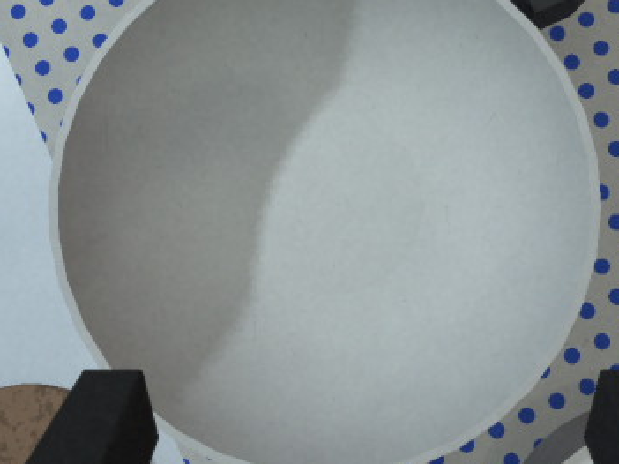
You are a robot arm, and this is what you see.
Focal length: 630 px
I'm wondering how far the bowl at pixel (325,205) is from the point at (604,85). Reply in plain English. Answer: approx 4.7 inches
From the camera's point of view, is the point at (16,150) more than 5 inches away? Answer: Yes
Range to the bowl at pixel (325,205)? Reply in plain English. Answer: 9.5 inches.
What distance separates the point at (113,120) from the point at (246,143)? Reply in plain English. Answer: 2.0 inches or so.
